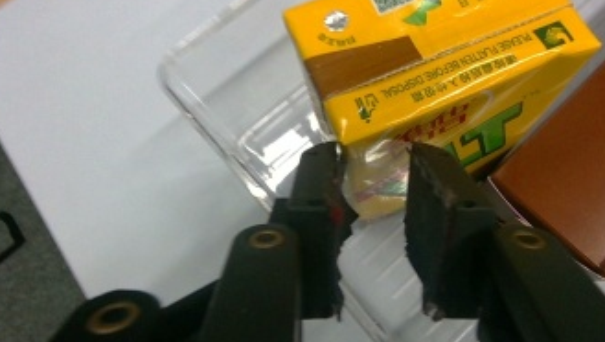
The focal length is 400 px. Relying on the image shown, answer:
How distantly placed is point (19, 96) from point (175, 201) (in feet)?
0.417

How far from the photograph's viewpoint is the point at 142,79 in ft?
0.796

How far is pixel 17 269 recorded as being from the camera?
943 mm

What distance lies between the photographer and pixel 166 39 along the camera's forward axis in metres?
0.248

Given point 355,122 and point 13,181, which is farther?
point 13,181

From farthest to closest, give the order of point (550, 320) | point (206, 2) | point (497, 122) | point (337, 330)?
point (206, 2) → point (337, 330) → point (497, 122) → point (550, 320)

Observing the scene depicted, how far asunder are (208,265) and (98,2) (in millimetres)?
189

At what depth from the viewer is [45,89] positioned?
252 millimetres

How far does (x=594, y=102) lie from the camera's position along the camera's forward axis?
5.15 inches

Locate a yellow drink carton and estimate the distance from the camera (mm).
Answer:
[434,45], 107 mm

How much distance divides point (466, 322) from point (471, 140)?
90 millimetres

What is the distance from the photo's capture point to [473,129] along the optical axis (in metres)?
0.122

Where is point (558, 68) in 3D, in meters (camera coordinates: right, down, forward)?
(0.073, -0.029, 0.107)

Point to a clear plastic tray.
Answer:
(223,127)

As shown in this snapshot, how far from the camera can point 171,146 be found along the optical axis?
8.92 inches

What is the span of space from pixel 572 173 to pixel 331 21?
94mm

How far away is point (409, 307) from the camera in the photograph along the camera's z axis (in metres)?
0.180

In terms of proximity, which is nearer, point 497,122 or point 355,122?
point 355,122

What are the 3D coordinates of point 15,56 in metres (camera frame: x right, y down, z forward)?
(-0.180, -0.073, 0.264)
